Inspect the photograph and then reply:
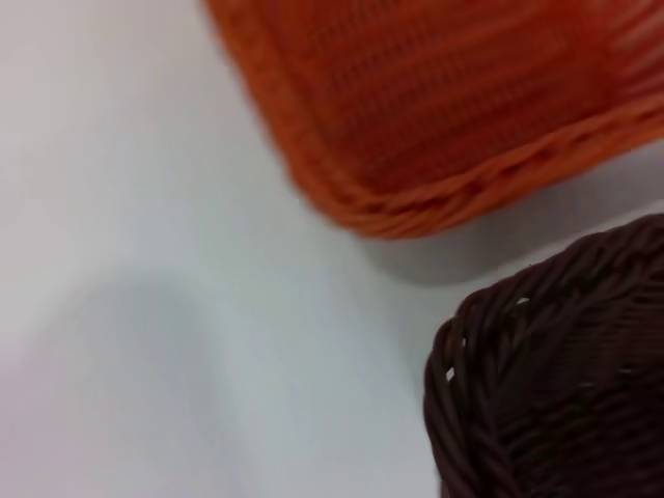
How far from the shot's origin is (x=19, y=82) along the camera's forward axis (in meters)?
0.298

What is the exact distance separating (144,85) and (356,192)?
0.462ft

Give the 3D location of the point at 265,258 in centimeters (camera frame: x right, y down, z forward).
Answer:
(-3.4, 0.4, 28.6)

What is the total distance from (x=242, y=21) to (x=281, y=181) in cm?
7.8

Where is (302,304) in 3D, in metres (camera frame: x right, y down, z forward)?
(-0.017, 0.024, 0.284)

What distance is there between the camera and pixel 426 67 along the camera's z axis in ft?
0.932

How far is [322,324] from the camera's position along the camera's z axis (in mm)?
282

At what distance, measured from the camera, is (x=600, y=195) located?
29.2cm

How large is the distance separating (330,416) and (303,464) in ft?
0.076

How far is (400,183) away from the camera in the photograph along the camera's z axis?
278mm

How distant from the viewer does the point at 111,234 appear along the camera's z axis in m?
0.288

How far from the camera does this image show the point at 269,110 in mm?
226

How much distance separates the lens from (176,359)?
0.920ft

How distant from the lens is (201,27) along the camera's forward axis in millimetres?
301

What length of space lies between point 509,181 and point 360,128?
0.291 feet

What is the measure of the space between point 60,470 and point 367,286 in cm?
15.5

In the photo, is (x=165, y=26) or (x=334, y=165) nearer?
(x=334, y=165)

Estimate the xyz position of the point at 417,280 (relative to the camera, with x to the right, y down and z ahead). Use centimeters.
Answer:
(3.6, 1.4, 28.5)

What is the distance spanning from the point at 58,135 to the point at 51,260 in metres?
0.059

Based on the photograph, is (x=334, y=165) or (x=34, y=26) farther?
(x=34, y=26)
